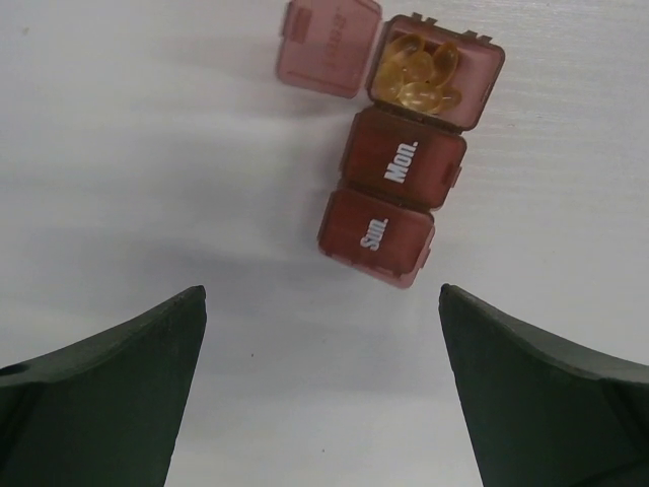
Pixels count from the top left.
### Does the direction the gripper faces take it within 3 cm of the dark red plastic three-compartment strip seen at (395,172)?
Nope

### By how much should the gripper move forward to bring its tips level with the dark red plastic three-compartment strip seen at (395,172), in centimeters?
Roughly 2.6 cm.

